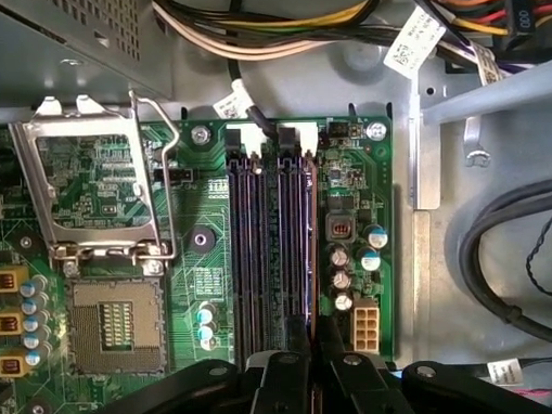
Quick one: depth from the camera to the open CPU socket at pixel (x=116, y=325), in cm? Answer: 18.3 centimeters
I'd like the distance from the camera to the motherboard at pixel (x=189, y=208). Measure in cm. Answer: 17.9 centimeters
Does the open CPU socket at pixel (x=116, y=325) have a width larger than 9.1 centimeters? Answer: no
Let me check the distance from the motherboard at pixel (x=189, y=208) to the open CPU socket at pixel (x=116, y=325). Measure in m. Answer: 0.060 meters
